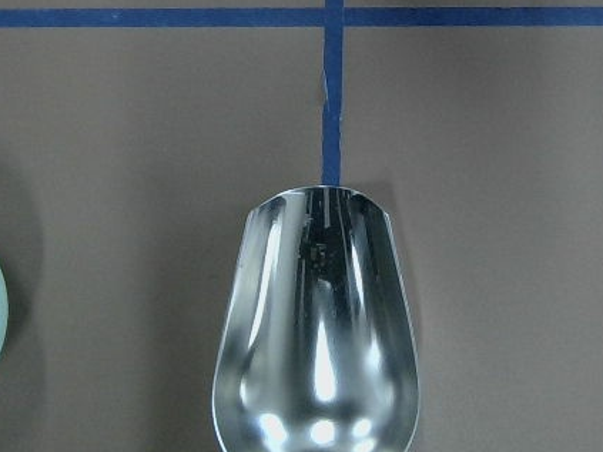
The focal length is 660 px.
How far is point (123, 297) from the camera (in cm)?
35.4
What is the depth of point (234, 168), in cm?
35.1
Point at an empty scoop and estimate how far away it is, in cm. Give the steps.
Position in the image: (315, 354)
Endpoints: (220, 347), (414, 347)
Size in pixels = 414 − 220 = 194 px
Real size ≈ 9.5 cm
Depth = focal length × real size ÷ size in pixels = 660 × 9.5 ÷ 194 = 32.3 cm
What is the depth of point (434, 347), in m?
0.34
